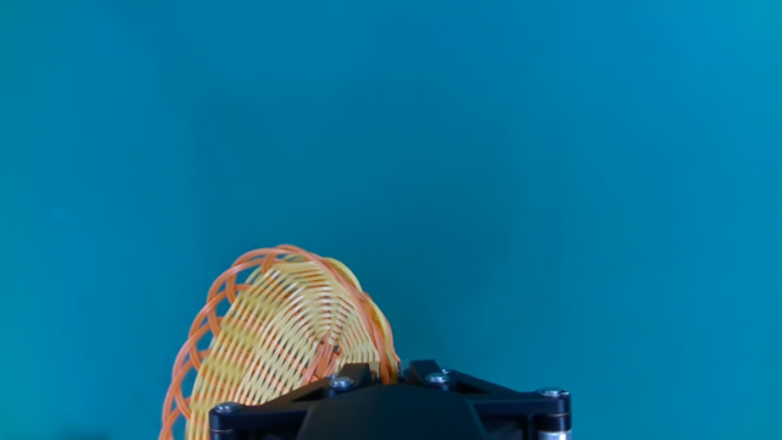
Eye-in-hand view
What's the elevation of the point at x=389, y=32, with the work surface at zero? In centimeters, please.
0.0
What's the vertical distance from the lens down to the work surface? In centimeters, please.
35.3
